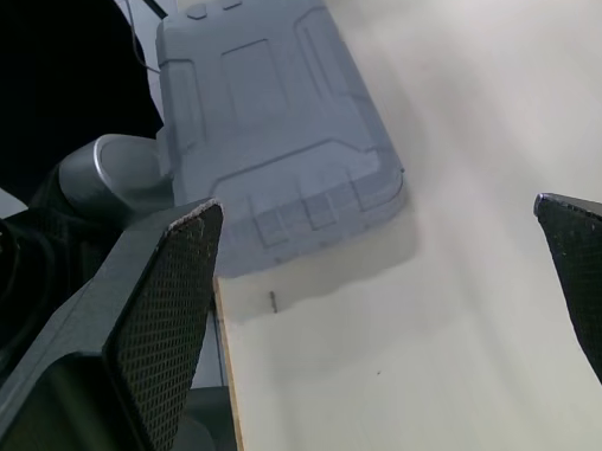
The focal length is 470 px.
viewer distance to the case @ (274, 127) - 24.5 cm.
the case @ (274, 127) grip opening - 11.2 cm.
